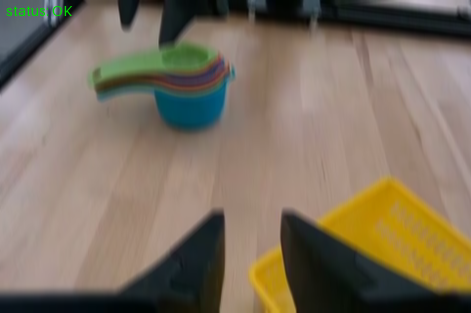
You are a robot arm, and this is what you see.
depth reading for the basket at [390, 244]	27cm.
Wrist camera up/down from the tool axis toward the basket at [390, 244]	Down.
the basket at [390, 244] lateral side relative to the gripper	Right.
